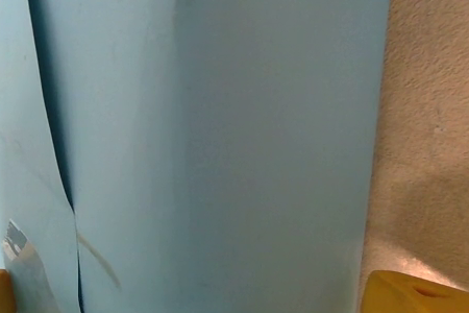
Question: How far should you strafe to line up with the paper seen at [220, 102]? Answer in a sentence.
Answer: Taken left-right from the claw, the paper seen at [220, 102] is located 0.5 centimeters to the right.

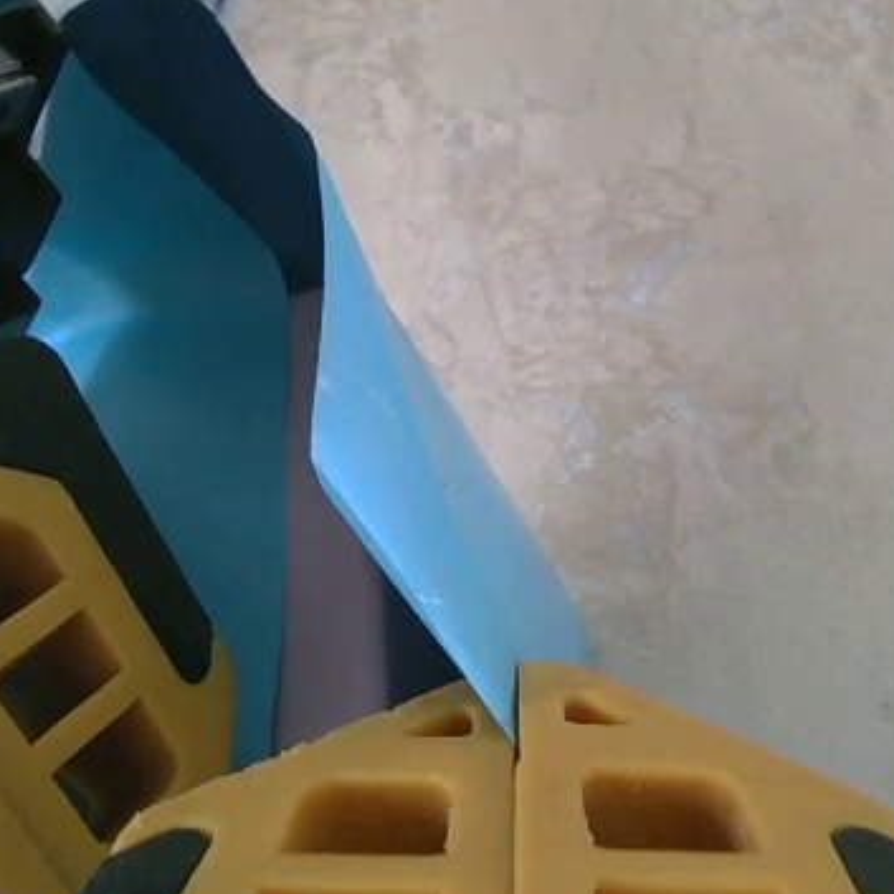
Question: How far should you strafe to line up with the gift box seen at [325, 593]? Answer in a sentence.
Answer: Taken left-right from the claw, the gift box seen at [325, 593] is located 2.7 centimeters to the left.

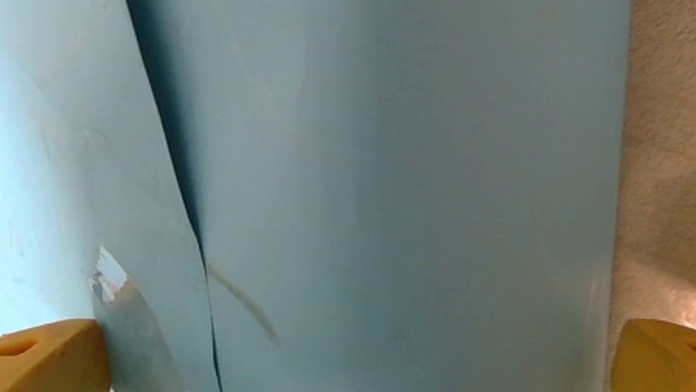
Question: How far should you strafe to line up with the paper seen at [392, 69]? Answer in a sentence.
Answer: Taken left-right from the claw, the paper seen at [392, 69] is located 0.4 centimeters to the right.

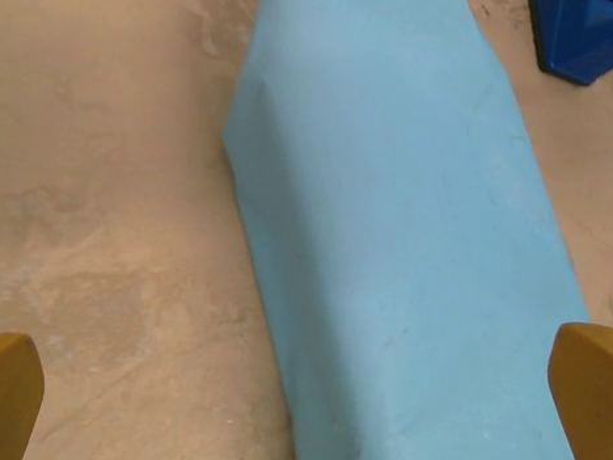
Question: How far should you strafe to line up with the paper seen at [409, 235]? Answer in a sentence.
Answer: Taken left-right from the claw, the paper is located 5.1 centimeters to the right.

